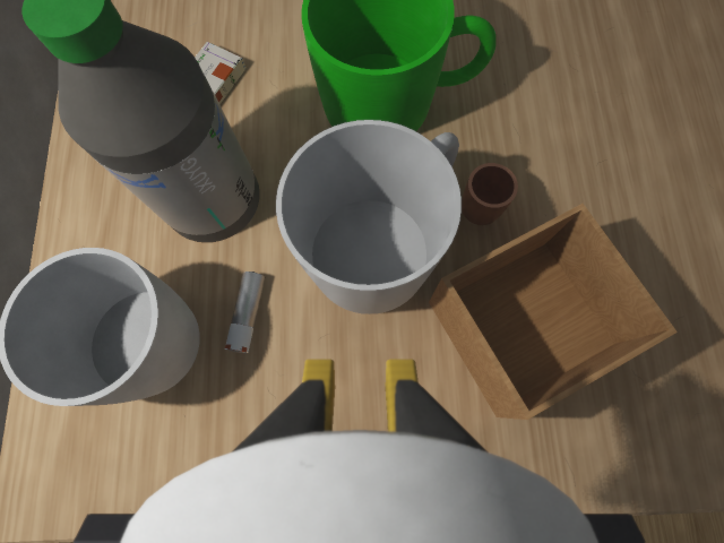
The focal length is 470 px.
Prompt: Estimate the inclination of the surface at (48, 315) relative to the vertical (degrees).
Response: Approximately 2 degrees.

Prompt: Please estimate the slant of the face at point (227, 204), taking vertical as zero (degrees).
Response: Approximately 0 degrees.

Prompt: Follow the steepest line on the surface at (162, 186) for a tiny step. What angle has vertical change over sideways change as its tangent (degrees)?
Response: Approximately 90 degrees.

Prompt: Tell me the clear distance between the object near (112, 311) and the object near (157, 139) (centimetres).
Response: Approximately 3 centimetres.

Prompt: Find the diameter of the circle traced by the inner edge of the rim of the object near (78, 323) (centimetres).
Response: Approximately 7 centimetres.

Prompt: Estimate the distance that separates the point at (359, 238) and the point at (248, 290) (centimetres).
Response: Approximately 8 centimetres.

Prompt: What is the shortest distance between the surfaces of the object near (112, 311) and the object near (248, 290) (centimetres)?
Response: Approximately 2 centimetres.

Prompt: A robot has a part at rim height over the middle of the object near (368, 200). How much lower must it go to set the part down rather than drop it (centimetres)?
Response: Approximately 8 centimetres.

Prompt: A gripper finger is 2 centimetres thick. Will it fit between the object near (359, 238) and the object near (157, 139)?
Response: Yes.

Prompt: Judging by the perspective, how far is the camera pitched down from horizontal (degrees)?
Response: Approximately 74 degrees.

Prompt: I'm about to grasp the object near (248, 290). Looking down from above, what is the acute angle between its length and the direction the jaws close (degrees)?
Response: Approximately 81 degrees.

